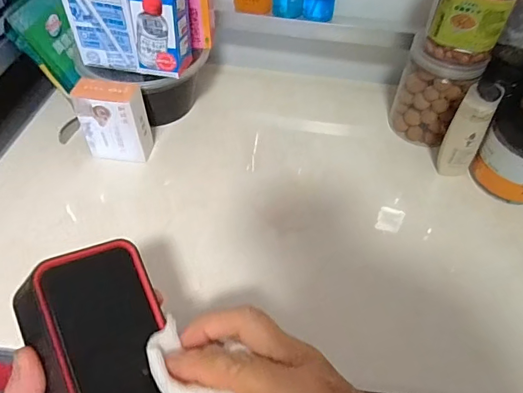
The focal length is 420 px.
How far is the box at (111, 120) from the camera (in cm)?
43.4
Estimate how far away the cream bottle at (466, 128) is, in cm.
44.7
